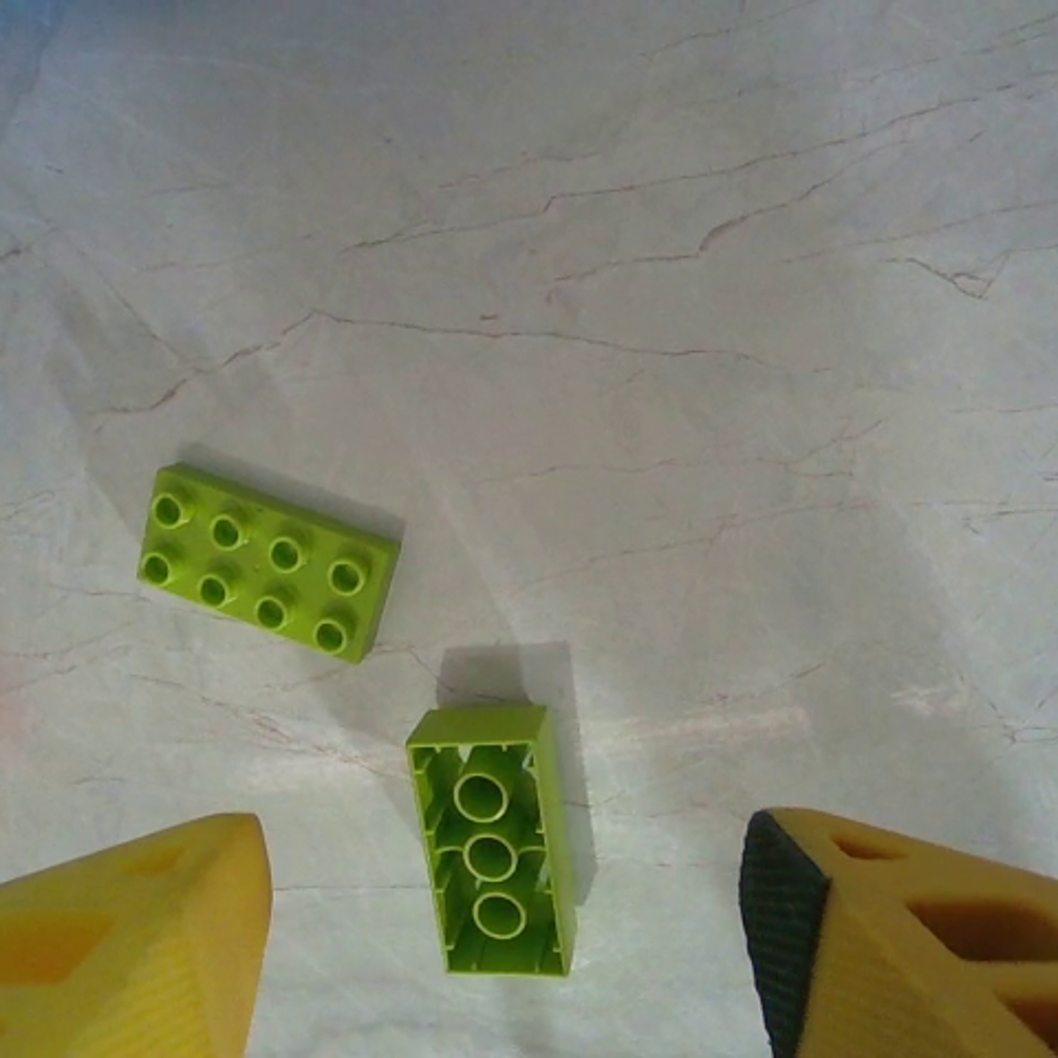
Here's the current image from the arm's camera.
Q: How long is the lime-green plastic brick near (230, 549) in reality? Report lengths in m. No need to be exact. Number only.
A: 0.06
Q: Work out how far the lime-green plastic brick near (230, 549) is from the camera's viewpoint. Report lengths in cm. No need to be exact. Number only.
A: 21
